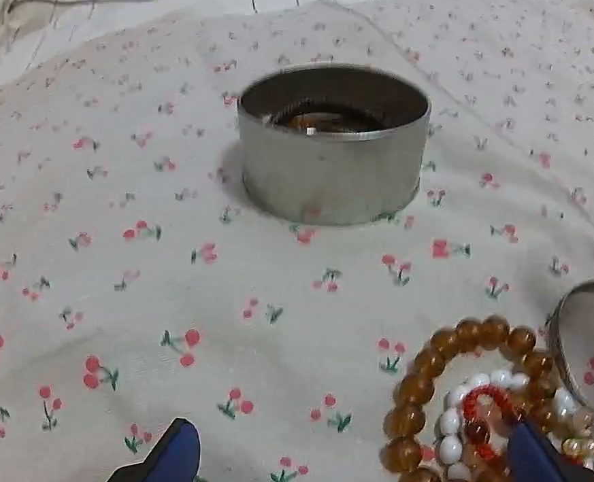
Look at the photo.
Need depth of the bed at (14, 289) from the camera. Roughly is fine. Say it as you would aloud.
Seventeen centimetres.
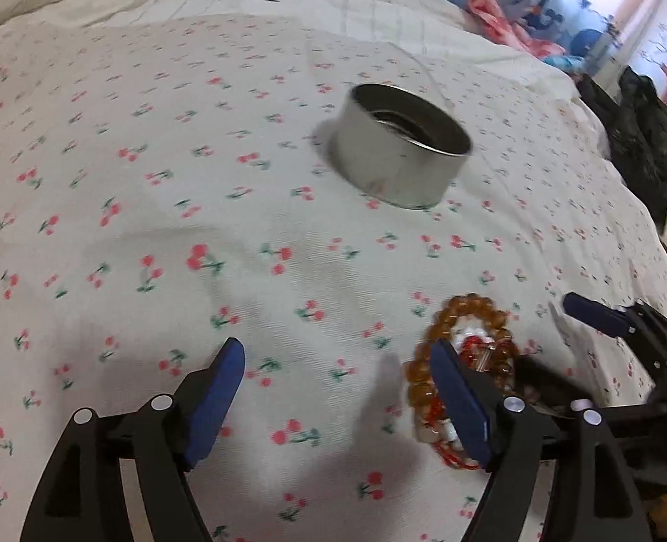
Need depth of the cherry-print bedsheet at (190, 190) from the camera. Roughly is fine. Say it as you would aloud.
Fourteen centimetres.
